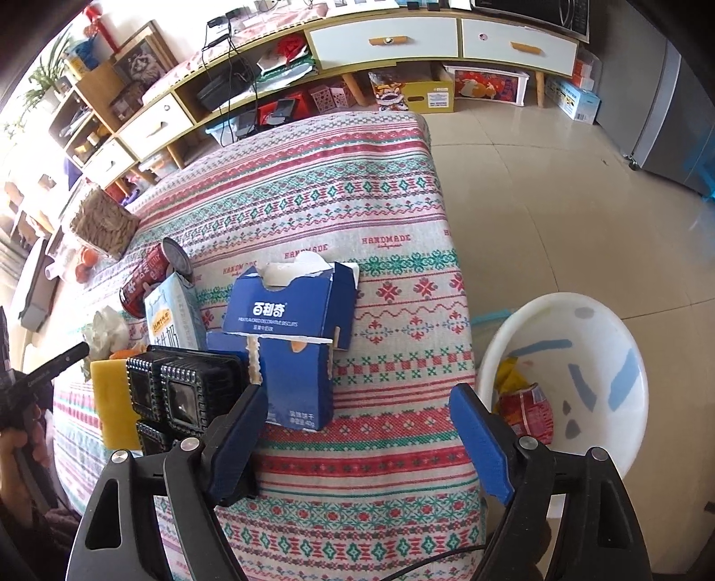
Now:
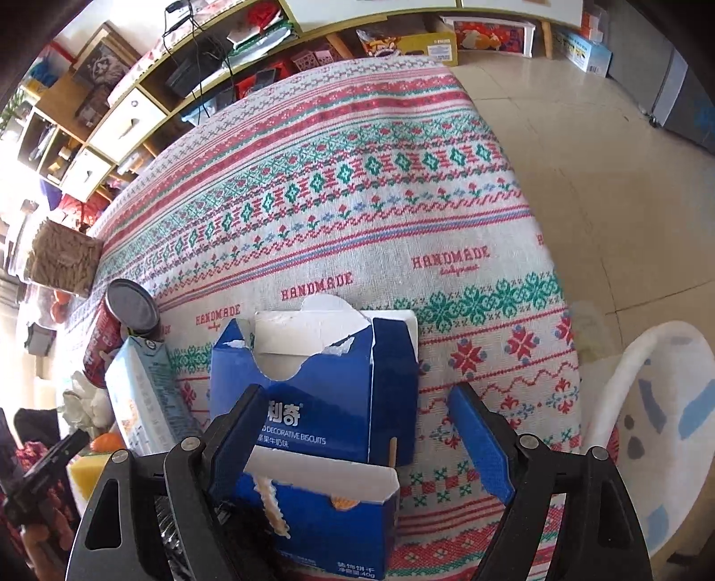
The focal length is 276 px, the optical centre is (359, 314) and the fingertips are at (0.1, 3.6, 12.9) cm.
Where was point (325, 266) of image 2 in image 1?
[313, 241]
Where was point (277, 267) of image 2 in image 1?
[284, 241]
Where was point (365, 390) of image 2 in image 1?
[325, 295]
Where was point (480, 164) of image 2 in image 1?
[416, 189]
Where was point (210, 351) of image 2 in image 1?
[231, 288]
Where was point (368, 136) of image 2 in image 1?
[350, 170]
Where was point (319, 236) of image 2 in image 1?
[312, 225]
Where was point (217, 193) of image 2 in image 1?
[248, 195]
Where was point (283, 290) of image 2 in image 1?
[285, 253]
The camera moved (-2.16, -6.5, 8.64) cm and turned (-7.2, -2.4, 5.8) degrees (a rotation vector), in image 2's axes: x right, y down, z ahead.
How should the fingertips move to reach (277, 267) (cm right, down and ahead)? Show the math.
In image 1: (284, 241)
Lens distortion: too large to triangulate
Depth by eye ≈ 14.9 cm
Right of the camera ≈ -4.6 cm
Down from the camera ≈ -2.6 cm
From the fingertips = (right, down, depth) − fingertips = (-4.6, -2.6, 14.9) − (0.1, 3.6, 12.9) = (-4.7, -6.2, 2.0) cm
Between the fingers? no
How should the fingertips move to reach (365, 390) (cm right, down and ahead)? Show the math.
In image 1: (325, 295)
Lens distortion: small
With the camera's turn undone = (325, 295) rotated by (7.2, 2.4, -5.8) degrees = (333, 263)
Disparity in y = 263 − 390 = -127 px
Pixels from centre = 263 − 314 = -51 px
Depth = (focal length × move down − pixels from centre × move ahead) / disparity = (276 × (-6.5) − (-51) × 8.64) / (-127) = (-1794 − (-440.64)) / (-127) = -1353.36 / (-127) = 10.7 cm
Right of the camera = (x − centre x) × depth / focal length = (365 − 359) × 10.7 / 276 = 0.2 cm
Down from the camera = (y − centre y) × depth / focal length = (390 − 314) × 10.7 / 276 = 2.9 cm
From the fingertips = (right, down, depth) − fingertips = (0.2, 2.9, 10.7) − (0.1, 3.6, 12.9) = (0.1, -0.7, -2.2) cm
Between the fingers? maybe
